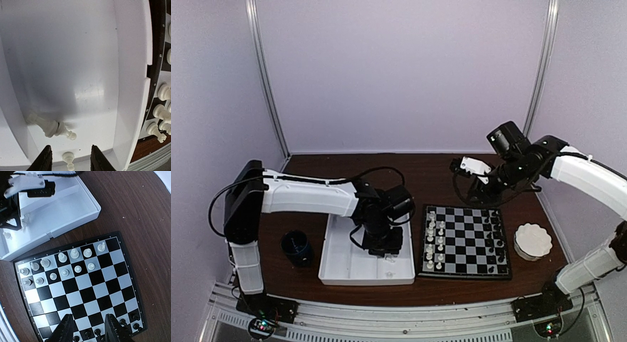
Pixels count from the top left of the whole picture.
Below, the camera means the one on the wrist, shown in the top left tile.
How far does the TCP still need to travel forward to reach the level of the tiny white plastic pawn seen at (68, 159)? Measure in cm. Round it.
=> 2cm or so.
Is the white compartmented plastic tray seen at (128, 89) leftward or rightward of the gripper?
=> For the white compartmented plastic tray seen at (128, 89), it's right.
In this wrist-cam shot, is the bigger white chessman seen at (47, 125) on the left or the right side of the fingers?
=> Left!
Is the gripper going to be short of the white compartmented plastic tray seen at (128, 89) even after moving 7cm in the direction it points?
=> no
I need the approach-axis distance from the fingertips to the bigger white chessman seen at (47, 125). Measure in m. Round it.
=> Still 0.02m.
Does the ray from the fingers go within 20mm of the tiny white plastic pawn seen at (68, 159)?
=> no
